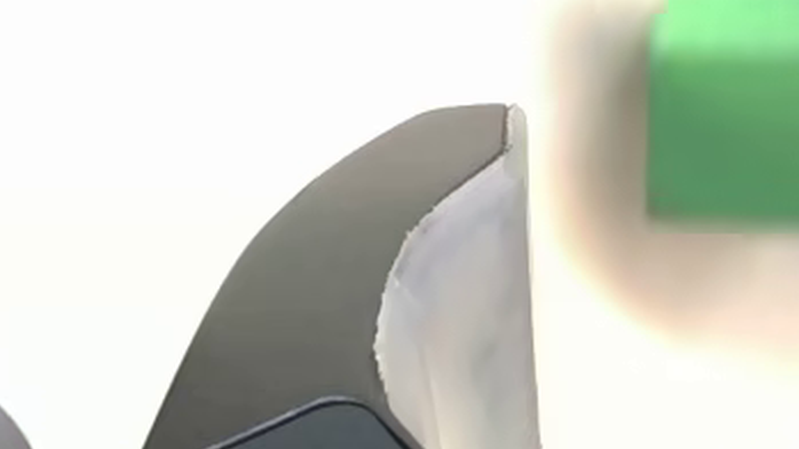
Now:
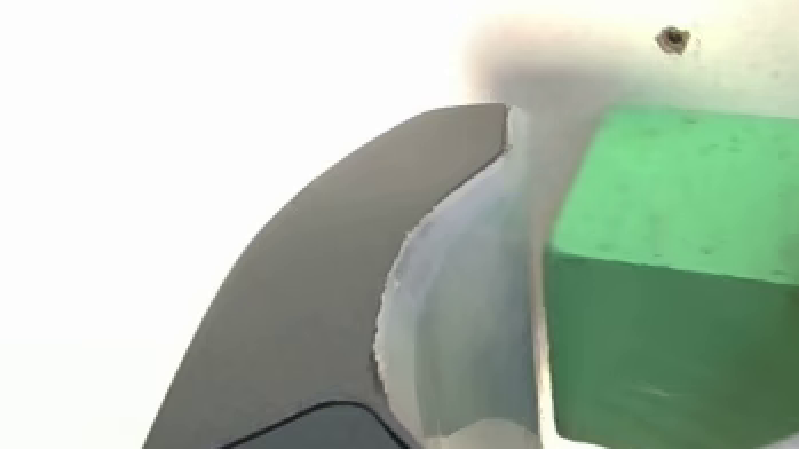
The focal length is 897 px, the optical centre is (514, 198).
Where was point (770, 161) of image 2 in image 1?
[756, 1]
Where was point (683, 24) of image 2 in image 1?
out of view
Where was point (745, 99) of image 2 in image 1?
out of view
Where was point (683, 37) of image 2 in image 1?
out of view
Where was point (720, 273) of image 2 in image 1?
[731, 48]
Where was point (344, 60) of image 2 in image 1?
out of view
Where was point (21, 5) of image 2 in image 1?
out of view
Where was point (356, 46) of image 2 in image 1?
out of view
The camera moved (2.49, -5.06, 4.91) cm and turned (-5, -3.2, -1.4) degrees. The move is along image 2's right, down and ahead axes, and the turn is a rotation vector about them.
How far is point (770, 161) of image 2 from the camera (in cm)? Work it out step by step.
Match in image 1: (756, 1)
Lens distortion: small
Corrected for the turn = (756, 1) rotated by (5, 3.2, 1.4) degrees = (823, -80)
Shift in y = -80 - 161 = -241 px
Pixels from centre = -80 - 198 = -278 px
Depth = (focal length * move down - pixels from centre * move ahead) / shift = (897 * (-5.06) - (-278) * 4.91) / (-241) = (-4538.82 - (-1364.98)) / (-241) = -3173.84 / (-241) = 13.2 cm
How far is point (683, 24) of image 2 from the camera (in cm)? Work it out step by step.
Match in image 1: out of view, so can't triangulate
Depth by eye ≈ 14.0 cm
